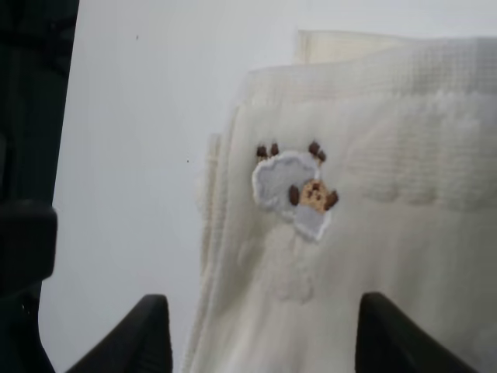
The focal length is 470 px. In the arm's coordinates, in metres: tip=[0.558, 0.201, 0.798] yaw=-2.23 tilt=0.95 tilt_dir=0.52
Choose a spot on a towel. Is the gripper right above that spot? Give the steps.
Towel: pixel (401, 120)
Where the gripper would land: (339, 284)
Error right in the image ~ 0.017 m
Error up in the image ~ 0.048 m
Image right, in the arm's axes = (cos(yaw), sin(yaw)) = (cos(-2.23), sin(-2.23)) = (-0.612, -0.790)
Image up, in the arm's axes = (-sin(yaw), cos(yaw)) = (0.790, -0.612)
Move = error right * image right + error up * image up = 0.017 * (-0.612, -0.790) + 0.048 * (0.790, -0.612) = (0.028, -0.043) m
Goal = tip + move = (0.558, 0.201) + (0.028, -0.043) = (0.586, 0.158) m
Length of the move = sqrt(0.028**2 + (-0.043)**2) = 0.051 m
Lined up (within 0.02 m)? 0.051 >= 0.02, so no
